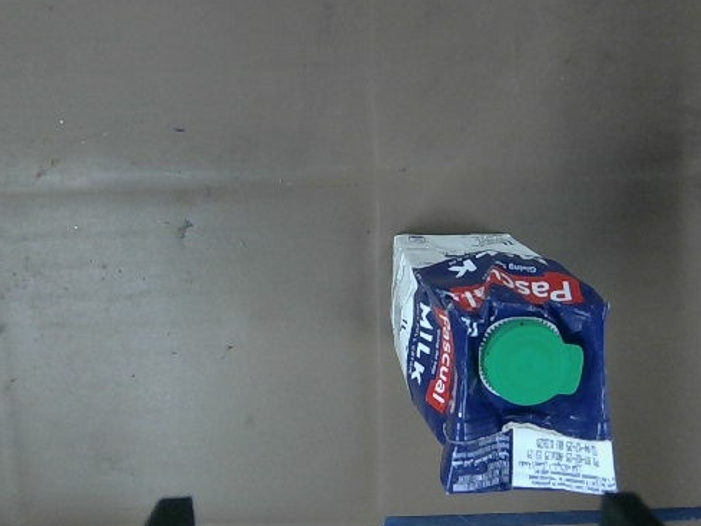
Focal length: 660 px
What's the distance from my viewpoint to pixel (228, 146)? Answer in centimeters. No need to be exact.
Pixel (228, 146) appears at a camera distance of 42 centimeters.
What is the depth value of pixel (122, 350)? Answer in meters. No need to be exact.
The camera is separated from pixel (122, 350) by 0.44 meters.
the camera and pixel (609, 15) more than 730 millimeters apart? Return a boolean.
False
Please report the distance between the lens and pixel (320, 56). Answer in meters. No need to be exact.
Seen from the camera, pixel (320, 56) lies at a depth of 0.41 meters.
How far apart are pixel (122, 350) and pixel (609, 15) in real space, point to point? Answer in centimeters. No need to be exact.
In the real scene, pixel (122, 350) and pixel (609, 15) are separated by 38 centimeters, point to point.
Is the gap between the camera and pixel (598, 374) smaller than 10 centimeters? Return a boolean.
False
